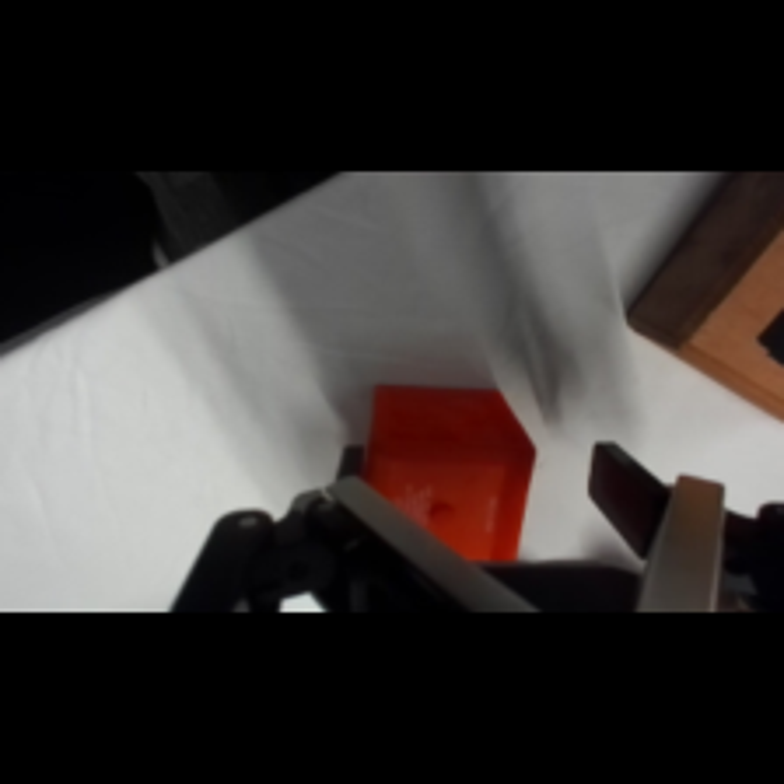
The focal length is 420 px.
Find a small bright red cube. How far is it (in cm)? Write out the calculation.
Pixel: (453, 477)
Endpoints: (364, 457), (530, 482)
Size in pixels = √((530 − 364)² + (482 − 457)²) = 168 px
Actual size ≈ 5.6 cm
Depth = focal length × actual size / size in pixels = 420 × 5.6 / 168 = 14.0 cm
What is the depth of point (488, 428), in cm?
15.0
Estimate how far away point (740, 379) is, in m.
0.144
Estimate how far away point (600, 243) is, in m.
0.162
